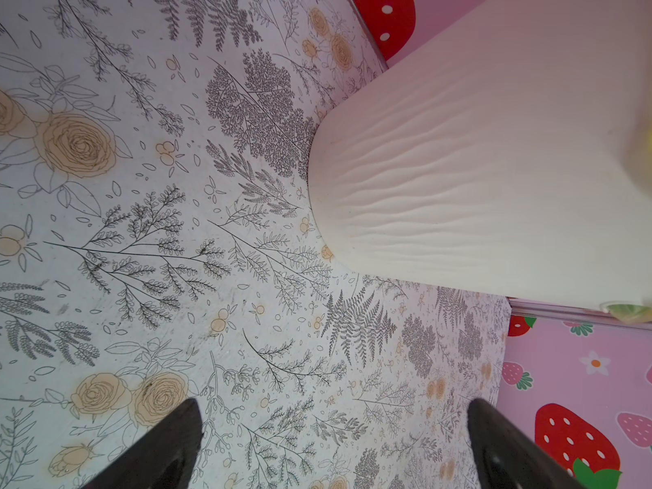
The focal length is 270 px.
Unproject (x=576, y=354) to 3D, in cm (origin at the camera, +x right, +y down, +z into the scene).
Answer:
(72.0, 29.4, 74.1)

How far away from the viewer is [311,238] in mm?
324

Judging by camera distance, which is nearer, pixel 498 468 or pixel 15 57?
pixel 498 468

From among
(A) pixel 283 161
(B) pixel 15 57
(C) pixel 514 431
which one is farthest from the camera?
(A) pixel 283 161

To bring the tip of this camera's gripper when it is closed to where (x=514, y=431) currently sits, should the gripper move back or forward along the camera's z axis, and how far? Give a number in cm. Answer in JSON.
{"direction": "back", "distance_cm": 2.0}

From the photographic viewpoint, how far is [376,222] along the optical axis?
25.5cm

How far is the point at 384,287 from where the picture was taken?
16.33 inches

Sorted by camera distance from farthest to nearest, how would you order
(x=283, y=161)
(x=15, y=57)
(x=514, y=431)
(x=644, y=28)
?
(x=283, y=161)
(x=15, y=57)
(x=644, y=28)
(x=514, y=431)

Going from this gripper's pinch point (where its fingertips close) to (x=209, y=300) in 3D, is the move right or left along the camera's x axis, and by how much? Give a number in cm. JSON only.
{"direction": "left", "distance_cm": 10.6}

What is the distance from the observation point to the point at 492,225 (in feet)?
0.586

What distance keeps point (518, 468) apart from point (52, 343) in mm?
256

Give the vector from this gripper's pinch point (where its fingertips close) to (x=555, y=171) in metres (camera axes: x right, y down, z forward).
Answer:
(0.119, -0.091, 0.051)

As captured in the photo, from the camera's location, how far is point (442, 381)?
53.3 cm

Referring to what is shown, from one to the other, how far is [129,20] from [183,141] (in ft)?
0.274

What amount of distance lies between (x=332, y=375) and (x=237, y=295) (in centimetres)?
16.2

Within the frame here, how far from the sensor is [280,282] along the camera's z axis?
0.970ft

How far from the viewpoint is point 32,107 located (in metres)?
0.184

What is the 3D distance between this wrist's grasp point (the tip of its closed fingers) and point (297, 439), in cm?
26.4

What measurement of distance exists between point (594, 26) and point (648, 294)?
0.132m

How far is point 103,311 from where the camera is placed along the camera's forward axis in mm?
201

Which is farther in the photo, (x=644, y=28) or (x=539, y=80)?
(x=539, y=80)

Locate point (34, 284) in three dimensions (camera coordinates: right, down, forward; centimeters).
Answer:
(-18.4, 2.3, 18.0)

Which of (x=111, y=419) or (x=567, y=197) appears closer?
(x=567, y=197)

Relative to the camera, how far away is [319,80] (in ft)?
1.112

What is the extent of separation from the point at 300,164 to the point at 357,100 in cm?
8.7

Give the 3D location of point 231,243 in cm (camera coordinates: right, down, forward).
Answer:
(-8.8, 0.0, 26.3)

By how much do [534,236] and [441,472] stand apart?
0.579 meters
